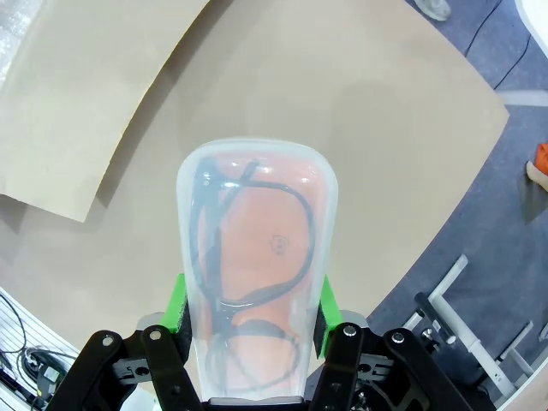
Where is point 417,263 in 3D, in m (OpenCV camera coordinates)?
(0.659, 0.239, 1.312)

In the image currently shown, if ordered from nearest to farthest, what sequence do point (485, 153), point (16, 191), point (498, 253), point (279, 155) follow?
1. point (279, 155)
2. point (16, 191)
3. point (485, 153)
4. point (498, 253)

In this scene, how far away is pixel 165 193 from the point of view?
0.988 feet

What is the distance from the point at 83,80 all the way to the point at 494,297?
1940 mm

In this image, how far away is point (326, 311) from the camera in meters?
0.12

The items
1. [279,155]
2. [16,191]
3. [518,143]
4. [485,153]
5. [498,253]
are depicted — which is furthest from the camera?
[498,253]

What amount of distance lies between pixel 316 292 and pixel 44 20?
27.4 centimetres

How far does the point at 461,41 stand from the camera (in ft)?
3.37

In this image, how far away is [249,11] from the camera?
25.2 cm

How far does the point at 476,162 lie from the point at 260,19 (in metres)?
0.28

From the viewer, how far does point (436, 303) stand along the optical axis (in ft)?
4.22

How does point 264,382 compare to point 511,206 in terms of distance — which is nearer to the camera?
point 264,382

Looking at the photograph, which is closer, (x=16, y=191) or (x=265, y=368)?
(x=265, y=368)

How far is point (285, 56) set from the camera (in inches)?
10.48

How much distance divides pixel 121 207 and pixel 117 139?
83mm

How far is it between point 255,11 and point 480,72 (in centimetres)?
131.6

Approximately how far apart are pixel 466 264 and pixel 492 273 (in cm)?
25.3

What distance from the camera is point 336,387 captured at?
0.07 meters

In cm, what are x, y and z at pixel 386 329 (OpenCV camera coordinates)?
(56.4, 59.3, 141.3)

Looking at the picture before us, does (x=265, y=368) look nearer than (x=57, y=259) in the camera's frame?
Yes

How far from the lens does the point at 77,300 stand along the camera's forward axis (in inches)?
13.22

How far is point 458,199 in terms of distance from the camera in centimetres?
31.3

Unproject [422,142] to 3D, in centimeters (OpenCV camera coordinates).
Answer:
(15.5, -7.2, 29.4)
